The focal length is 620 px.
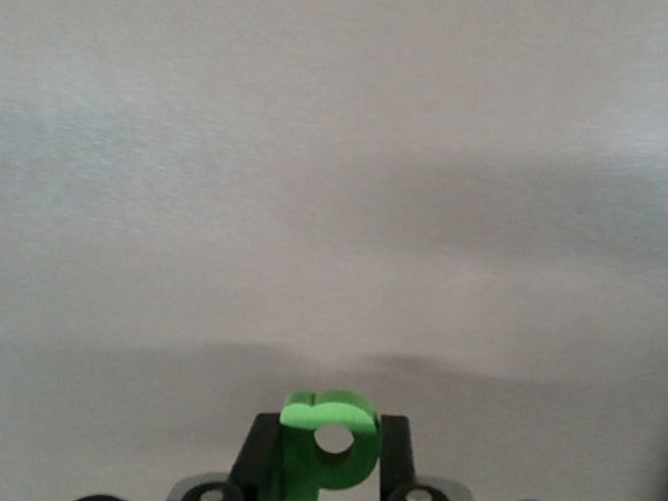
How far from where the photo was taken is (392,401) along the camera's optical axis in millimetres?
202

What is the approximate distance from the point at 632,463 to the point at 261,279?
0.449ft

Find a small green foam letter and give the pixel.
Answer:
(325,452)

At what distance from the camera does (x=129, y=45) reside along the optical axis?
0.631 feet

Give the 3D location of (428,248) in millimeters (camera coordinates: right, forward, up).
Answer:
(30, 195, 1)

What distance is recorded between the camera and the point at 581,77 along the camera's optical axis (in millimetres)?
185

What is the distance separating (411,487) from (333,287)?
85 millimetres

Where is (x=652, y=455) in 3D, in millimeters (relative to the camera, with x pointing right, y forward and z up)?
(106, 199, -68)

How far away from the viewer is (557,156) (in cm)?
18.9

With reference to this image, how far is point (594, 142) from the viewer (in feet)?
0.615

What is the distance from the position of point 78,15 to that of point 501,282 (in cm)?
15.6

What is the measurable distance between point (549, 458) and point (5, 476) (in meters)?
0.182

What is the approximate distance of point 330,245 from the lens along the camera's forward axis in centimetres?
19.7

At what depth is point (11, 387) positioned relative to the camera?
0.210 meters

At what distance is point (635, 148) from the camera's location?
0.187 m
